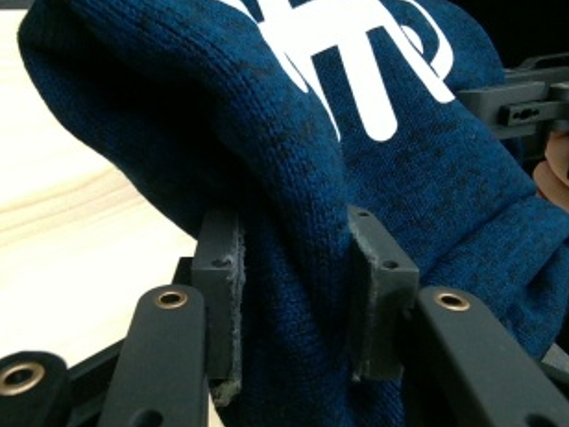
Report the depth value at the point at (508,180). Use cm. 15.3 centimeters, roughly.
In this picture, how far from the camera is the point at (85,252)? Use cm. It's 27.3 centimeters away.
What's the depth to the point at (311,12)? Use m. Around 0.137 meters.
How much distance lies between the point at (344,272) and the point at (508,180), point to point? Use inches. They're about 3.9 inches apart.
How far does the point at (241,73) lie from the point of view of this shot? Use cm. Close to 7.7 centimeters.
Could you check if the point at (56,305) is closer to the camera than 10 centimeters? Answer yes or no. no
